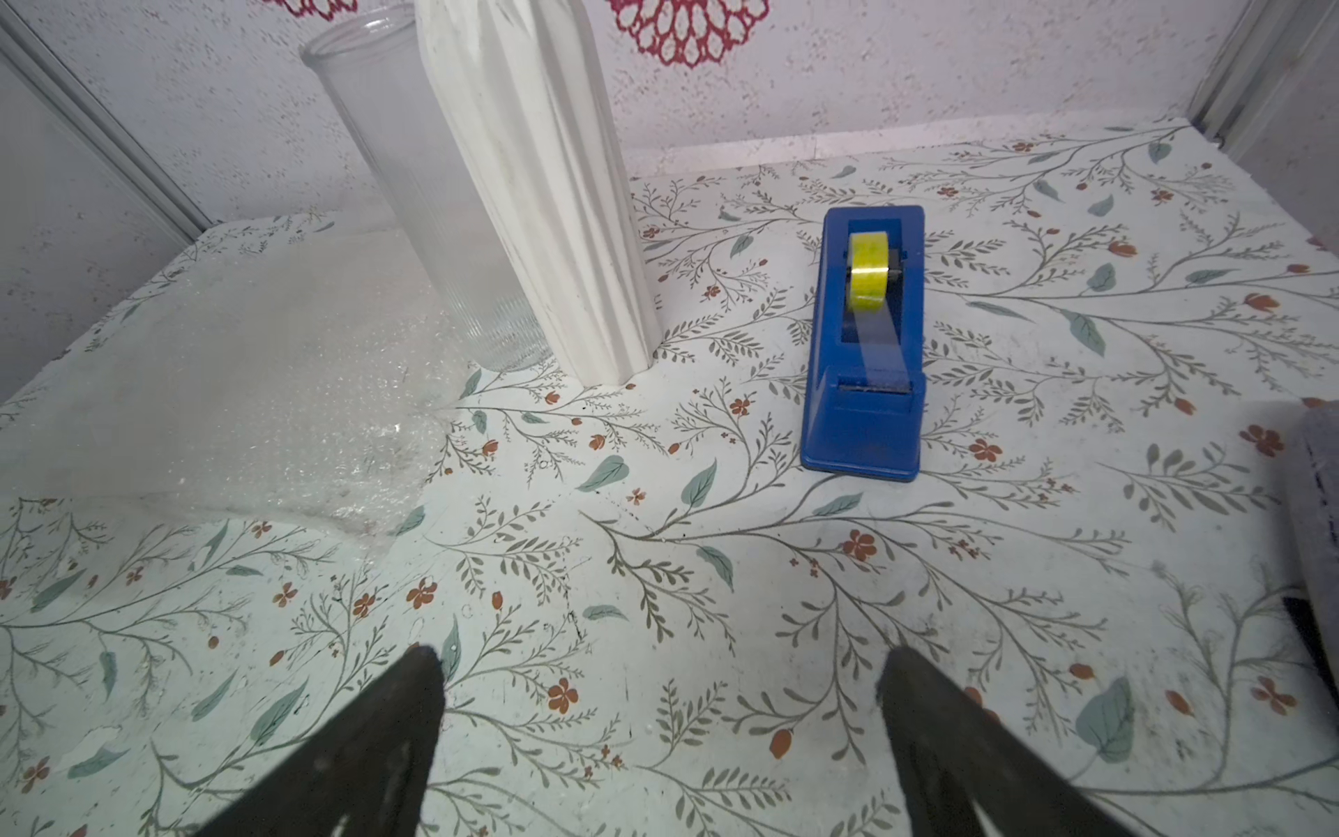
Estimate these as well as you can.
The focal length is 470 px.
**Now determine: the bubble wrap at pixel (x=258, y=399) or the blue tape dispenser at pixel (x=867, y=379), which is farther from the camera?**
When the bubble wrap at pixel (x=258, y=399) and the blue tape dispenser at pixel (x=867, y=379) are compared by camera distance, the farther is the bubble wrap.

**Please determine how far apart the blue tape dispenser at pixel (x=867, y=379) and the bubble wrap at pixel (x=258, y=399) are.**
The estimated distance from the bubble wrap at pixel (x=258, y=399) to the blue tape dispenser at pixel (x=867, y=379) is 48.4cm.

